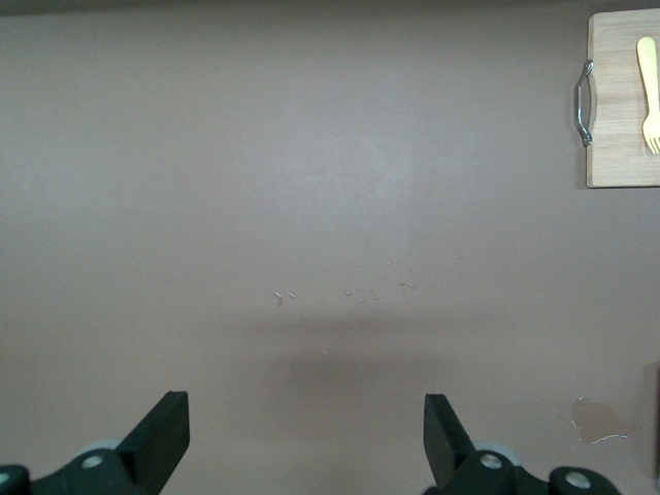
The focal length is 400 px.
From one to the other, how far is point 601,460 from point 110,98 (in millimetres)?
931

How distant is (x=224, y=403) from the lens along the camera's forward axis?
63.4 cm

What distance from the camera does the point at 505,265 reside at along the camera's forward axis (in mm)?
590

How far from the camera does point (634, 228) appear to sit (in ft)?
1.88

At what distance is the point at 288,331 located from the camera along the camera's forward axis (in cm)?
61.9

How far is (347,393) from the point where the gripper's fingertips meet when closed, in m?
0.48

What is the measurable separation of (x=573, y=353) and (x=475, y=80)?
1.402ft

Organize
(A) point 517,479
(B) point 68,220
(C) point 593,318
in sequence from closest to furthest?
(A) point 517,479, (C) point 593,318, (B) point 68,220

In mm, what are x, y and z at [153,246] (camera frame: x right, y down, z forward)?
(-282, -8, 624)

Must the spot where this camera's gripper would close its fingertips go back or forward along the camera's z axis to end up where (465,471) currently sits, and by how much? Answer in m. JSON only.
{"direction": "back", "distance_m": 0.062}

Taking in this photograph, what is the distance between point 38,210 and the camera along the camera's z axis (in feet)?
2.08

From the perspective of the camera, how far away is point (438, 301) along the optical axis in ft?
1.97

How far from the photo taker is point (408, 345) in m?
0.61

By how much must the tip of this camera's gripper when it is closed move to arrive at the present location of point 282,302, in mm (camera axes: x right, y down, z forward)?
(-68, 16, 452)

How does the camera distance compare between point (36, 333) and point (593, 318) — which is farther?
point (36, 333)

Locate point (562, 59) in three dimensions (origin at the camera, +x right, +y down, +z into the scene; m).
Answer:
(0.327, -0.275, 0.565)

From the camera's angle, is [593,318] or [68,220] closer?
[593,318]

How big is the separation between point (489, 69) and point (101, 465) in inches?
25.02

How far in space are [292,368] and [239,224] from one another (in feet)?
0.78

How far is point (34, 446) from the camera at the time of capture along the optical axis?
0.66 m

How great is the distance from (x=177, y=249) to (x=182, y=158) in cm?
14.0

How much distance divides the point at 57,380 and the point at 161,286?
241 mm

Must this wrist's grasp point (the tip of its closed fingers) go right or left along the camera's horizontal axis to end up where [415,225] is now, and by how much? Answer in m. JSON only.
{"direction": "right", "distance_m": 0.132}

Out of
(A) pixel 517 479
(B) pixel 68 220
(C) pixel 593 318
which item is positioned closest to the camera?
(A) pixel 517 479

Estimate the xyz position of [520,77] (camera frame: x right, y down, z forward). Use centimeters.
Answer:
(26.9, -25.1, 57.0)

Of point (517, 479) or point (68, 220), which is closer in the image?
point (517, 479)

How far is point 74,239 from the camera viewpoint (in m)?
0.63
